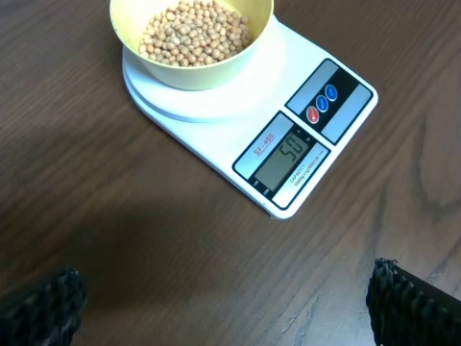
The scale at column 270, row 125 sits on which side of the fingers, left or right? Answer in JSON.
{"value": "right"}
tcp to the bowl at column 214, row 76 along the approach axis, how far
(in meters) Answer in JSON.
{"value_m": 0.16}
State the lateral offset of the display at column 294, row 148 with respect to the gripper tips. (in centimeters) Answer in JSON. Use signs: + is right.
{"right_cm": 5}
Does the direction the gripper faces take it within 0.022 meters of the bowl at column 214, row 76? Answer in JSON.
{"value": false}
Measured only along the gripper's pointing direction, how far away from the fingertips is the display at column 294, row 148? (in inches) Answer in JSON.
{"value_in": 7}
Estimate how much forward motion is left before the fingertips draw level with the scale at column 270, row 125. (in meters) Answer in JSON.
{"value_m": 0.18}
